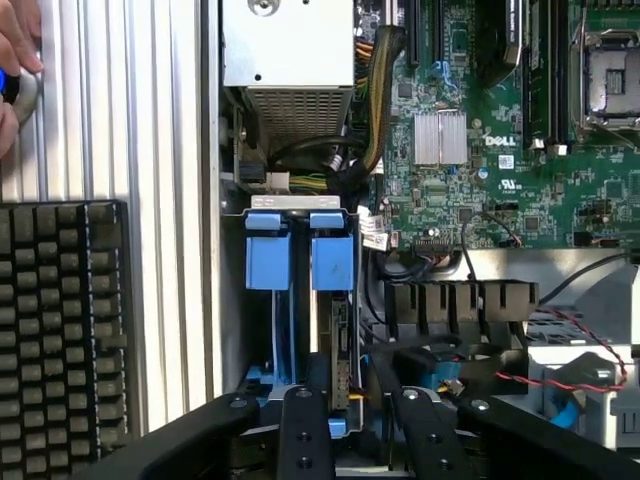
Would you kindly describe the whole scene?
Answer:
The photo looks down into an open computer case with a green circuit board, bundled cables, a metal box and blue plastic parts. To the left, a black keyboard rests on a ribbed metal surface, and part of a person's hand is visible near the top corner. Dark gripper fingers reach in from the bottom edge.
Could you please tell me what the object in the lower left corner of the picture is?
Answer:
It is a black keyboard.
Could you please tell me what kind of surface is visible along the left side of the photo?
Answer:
A ribbed, silvery-white metal surface.
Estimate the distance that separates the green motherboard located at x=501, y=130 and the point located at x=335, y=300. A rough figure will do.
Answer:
roughly 24 cm
